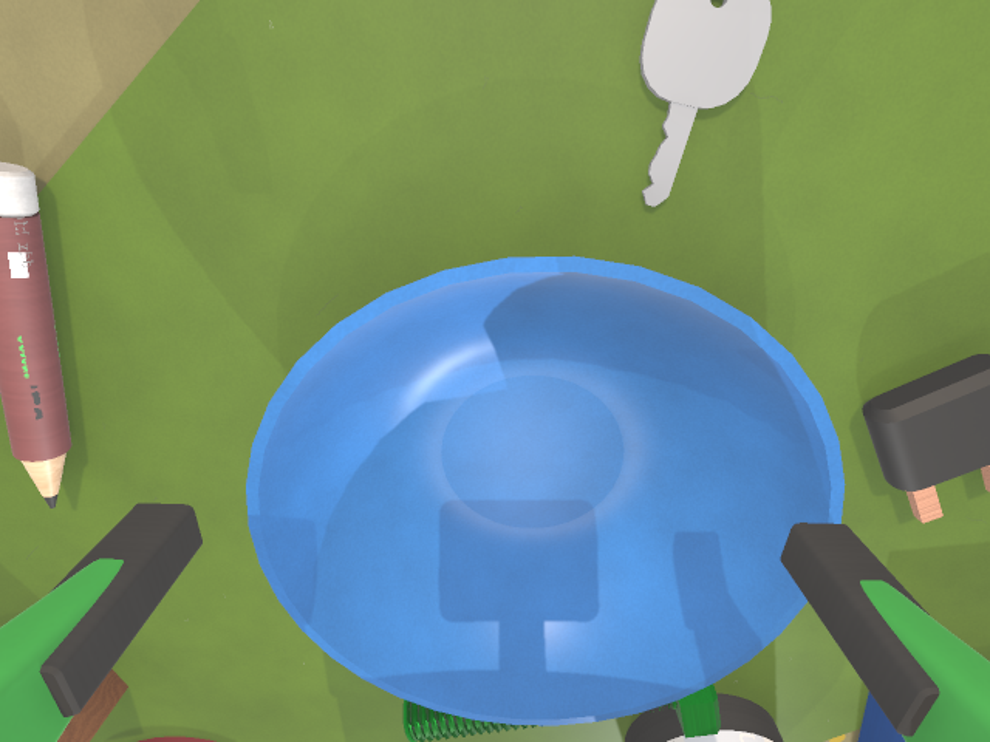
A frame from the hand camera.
Are my fingertips within 210 mm of the charger @ <933, 432>?
Answer: yes
In gripper terms, how much left/right and up/down until the tool tip points at the key @ <696, 68>, in mm? A rough figure will do.
Answer: 47 mm right; 80 mm up
how much do i slide the jaws over and up or down so they're lined up on the marker @ <30, 339>
Use mm. A rough figure will do.
Answer: 132 mm left; 13 mm up
Within 20 mm, is the end effector aimed at the bowl @ <542, 490>?
Answer: no
Along the approach axis only, how far from the fingertips to the bowl @ <542, 490>, in mm? A rough figure will do.
Answer: 66 mm
